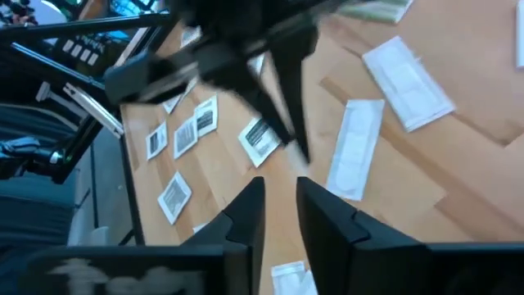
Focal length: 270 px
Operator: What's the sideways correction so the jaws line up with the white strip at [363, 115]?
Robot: right: 3.2 in
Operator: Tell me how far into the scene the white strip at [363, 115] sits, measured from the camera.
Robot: 9.3 in
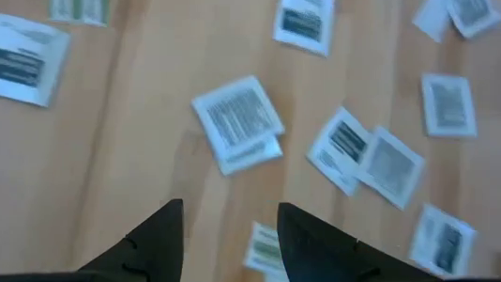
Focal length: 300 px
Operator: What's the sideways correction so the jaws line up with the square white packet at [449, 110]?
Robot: right: 8.4 in
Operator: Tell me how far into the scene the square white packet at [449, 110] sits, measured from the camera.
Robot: 10.9 in
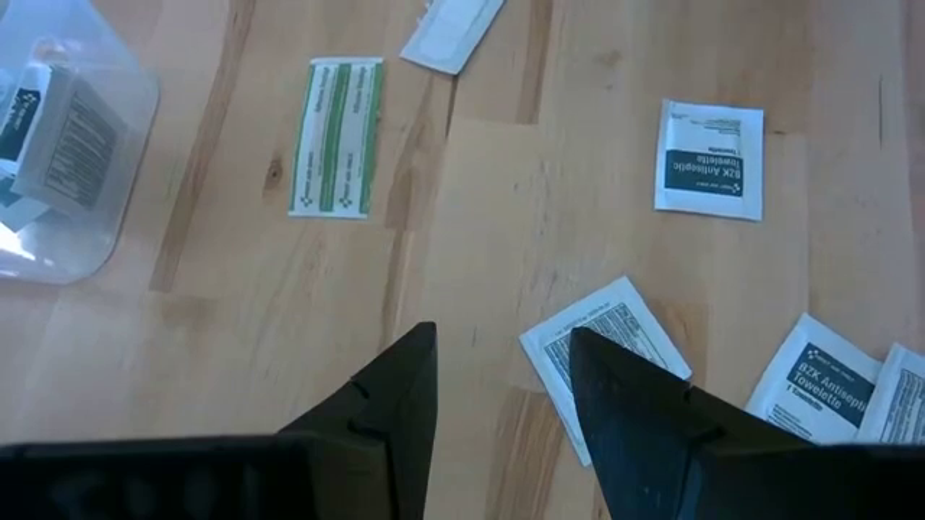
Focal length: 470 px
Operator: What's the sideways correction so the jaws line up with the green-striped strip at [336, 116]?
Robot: left: 3.1 in
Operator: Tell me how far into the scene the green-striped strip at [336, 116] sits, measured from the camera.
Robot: 9.5 in
